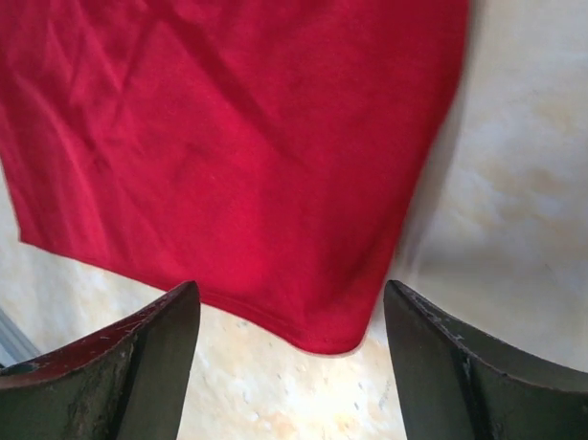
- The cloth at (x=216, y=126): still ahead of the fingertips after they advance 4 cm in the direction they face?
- Yes
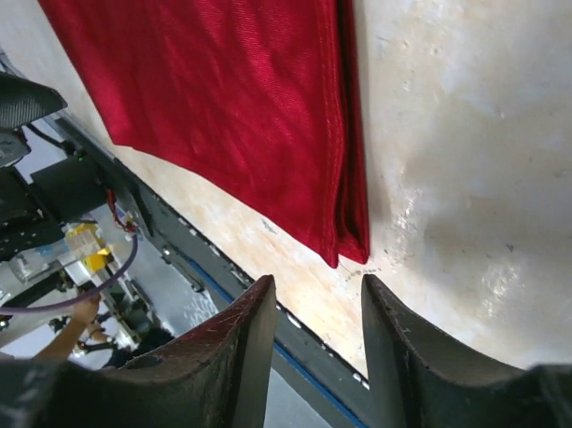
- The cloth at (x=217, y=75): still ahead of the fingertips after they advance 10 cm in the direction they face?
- No
